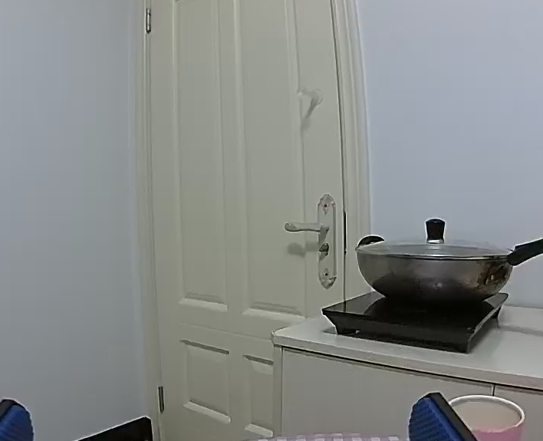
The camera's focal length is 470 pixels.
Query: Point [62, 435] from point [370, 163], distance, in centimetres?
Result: 145.1 cm
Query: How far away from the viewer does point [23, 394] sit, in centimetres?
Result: 142.8 cm
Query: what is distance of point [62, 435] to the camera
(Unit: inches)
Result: 60.5 in
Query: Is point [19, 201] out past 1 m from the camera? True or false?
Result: True
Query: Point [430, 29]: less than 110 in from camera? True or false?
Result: True
